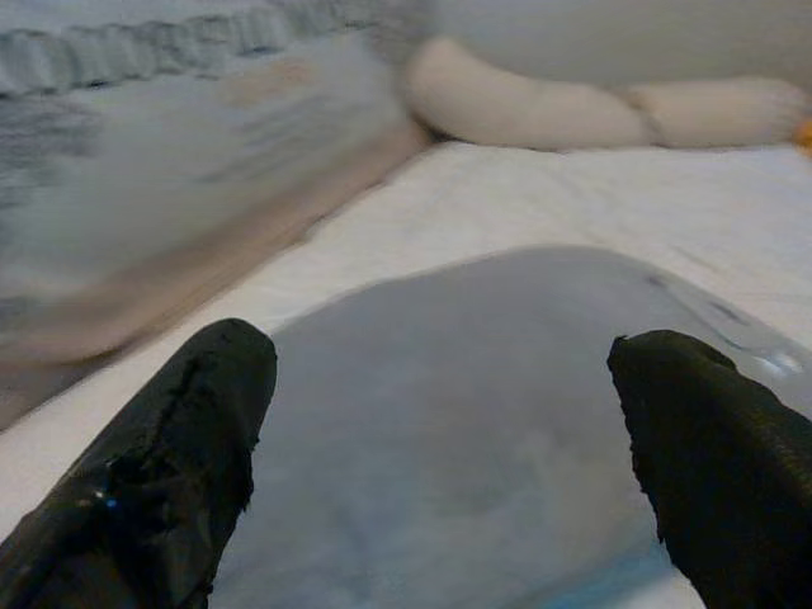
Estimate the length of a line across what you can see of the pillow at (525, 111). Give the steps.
Actual span ~ 43.5 cm
Endpoints: (406, 72), (627, 145)
Apparent span = sqrt((627 - 406)**2 + (145 - 72)**2) = 233 px
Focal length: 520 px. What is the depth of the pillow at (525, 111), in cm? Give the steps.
Distance = focal length * actual span / apparent span = 520 * 43.5 / 233 = 97.1 cm
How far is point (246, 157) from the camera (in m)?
0.677
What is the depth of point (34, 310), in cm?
47.8
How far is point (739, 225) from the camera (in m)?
0.657
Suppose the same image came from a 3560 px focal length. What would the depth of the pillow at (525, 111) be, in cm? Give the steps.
Distance = focal length * actual span / apparent span = 3560 * 43.5 / 233 = 664.6 cm
